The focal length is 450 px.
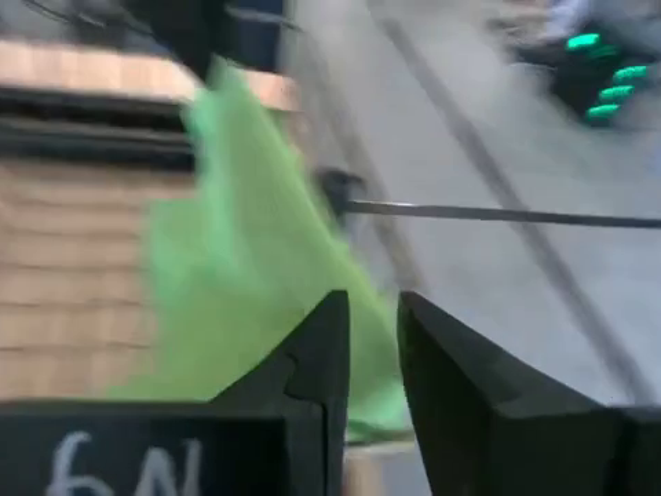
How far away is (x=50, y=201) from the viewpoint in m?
0.309

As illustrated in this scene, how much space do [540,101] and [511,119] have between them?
0.437 metres

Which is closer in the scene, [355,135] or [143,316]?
[143,316]

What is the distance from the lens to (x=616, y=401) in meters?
1.280

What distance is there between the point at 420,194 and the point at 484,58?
1745 millimetres

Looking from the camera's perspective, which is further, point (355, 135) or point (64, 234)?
point (355, 135)

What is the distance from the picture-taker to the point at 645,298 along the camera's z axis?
63.51 inches

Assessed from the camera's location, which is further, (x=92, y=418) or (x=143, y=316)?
(x=143, y=316)

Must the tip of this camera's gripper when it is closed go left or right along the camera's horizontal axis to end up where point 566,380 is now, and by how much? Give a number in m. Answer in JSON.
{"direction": "right", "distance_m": 0.676}

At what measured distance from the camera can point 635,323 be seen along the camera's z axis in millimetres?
1512

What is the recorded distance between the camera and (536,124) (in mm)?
2392

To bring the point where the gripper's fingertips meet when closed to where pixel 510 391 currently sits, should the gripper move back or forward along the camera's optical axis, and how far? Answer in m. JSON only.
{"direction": "back", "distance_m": 0.046}

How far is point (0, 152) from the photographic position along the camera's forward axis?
0.323 m

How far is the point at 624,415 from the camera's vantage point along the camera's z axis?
0.038 m

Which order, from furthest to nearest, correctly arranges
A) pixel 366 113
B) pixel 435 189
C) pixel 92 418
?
pixel 366 113, pixel 435 189, pixel 92 418

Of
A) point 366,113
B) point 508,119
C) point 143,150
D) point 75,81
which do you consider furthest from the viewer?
point 508,119

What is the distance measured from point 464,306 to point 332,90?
127.3 centimetres

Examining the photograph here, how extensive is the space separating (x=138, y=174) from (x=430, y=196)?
148.2cm

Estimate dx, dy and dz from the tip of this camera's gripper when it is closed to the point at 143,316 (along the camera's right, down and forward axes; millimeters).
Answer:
(-120, 23, 153)

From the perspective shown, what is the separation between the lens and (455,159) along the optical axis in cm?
195.9

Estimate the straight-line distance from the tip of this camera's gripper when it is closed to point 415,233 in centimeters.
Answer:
149.8

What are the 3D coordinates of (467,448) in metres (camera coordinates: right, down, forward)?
(0.020, 0.029, 0.065)

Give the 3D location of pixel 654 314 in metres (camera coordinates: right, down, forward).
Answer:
(1.142, 0.235, 1.566)

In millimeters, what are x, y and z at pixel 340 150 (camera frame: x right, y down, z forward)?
(42, -394, 1803)

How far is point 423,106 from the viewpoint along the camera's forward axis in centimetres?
224.3

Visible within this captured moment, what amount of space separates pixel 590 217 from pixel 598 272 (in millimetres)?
336

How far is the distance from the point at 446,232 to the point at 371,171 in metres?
0.381
